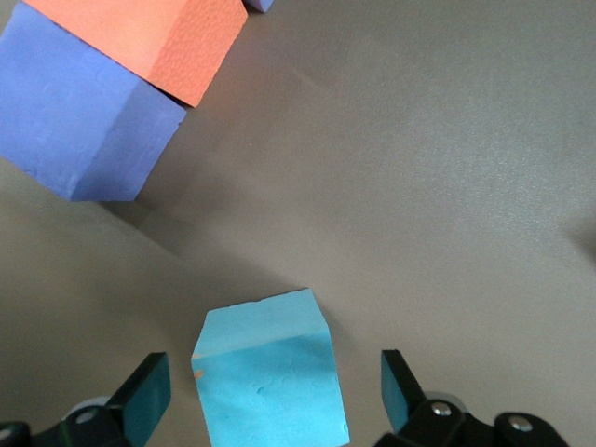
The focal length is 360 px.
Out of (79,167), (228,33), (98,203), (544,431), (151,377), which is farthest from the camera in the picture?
(98,203)

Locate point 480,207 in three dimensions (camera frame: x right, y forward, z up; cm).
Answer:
(10.0, 19.9, 1.0)

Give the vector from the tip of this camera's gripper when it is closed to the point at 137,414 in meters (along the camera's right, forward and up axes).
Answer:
(-0.043, -0.045, -0.003)

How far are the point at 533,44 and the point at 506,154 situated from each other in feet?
0.19

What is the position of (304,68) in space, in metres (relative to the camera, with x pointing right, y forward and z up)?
(0.002, 0.196, 0.086)

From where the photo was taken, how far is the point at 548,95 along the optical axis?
190 mm

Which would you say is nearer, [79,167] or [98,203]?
[79,167]

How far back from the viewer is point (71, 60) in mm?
147

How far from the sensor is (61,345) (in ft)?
0.73

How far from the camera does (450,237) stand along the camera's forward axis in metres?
0.20

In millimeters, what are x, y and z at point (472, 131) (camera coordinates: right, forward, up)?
(94, 195, 51)

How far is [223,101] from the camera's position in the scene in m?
0.20

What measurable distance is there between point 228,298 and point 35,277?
12.2 centimetres

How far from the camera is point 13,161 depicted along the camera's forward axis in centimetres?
15.2

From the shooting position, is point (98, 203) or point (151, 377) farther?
point (98, 203)

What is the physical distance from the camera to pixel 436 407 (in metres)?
0.10

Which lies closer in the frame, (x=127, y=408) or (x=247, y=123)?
(x=127, y=408)

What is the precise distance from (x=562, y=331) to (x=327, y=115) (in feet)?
0.59

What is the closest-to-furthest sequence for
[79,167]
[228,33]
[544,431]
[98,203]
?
[544,431] → [79,167] → [228,33] → [98,203]

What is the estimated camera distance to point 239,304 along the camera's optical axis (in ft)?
0.69

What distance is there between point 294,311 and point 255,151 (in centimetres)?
9.1

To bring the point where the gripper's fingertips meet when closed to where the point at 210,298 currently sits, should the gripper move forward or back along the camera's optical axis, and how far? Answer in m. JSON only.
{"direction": "forward", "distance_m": 0.051}

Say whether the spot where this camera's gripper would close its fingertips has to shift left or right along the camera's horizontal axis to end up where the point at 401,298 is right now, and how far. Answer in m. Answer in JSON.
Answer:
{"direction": "right", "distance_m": 0.069}

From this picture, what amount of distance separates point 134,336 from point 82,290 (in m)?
0.04

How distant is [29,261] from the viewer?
22.0cm

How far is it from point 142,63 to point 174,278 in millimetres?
120

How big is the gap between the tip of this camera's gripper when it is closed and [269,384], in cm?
1.2
